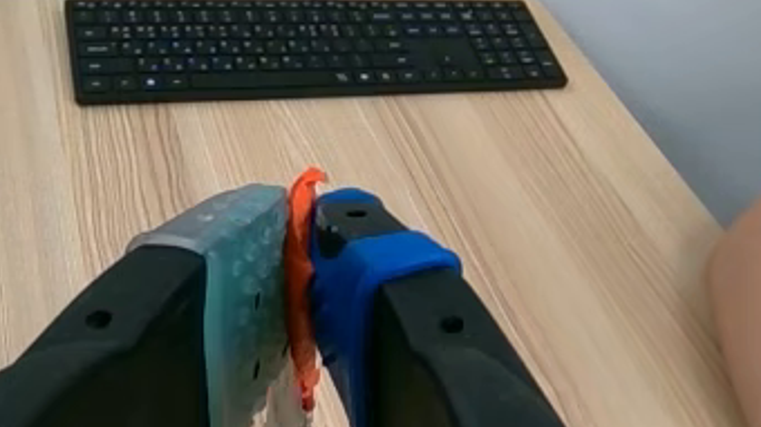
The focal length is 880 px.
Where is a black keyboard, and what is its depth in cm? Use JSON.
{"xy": [137, 50], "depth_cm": 67.2}
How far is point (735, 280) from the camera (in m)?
0.588
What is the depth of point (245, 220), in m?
0.113
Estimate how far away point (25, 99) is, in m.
0.630
